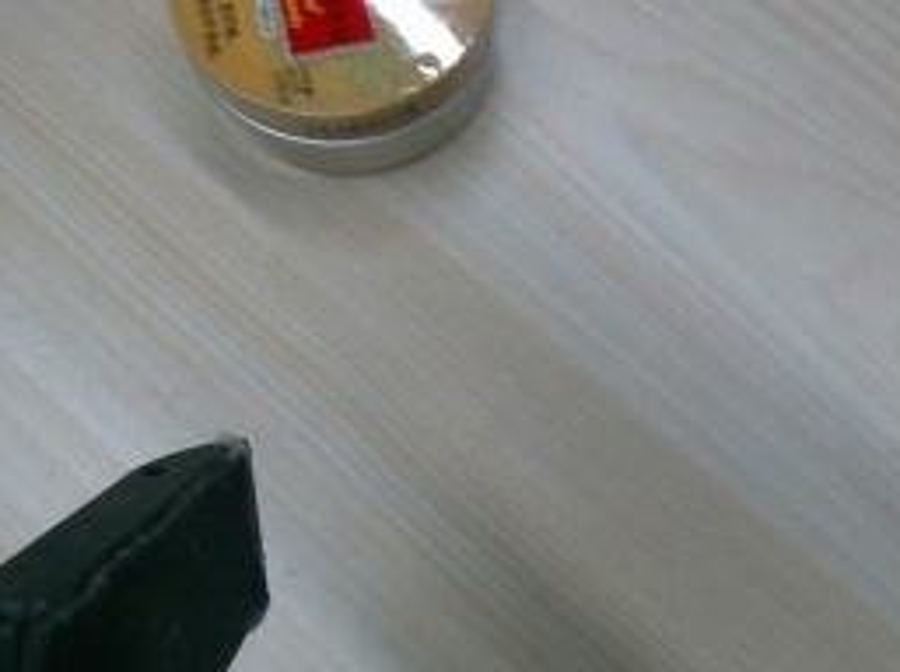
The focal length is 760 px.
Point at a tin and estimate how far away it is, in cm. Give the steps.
Position in the image: (334, 64)
Edge pixels: (208, 87), (485, 87)
Span in pixels = 485 - 208 = 277 px
Real span ≈ 5.8 cm
Distance = focal length × real span / span in pixels = 760 × 5.8 / 277 = 15.9 cm
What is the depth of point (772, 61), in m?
0.19
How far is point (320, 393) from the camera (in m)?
0.17
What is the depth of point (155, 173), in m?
0.17
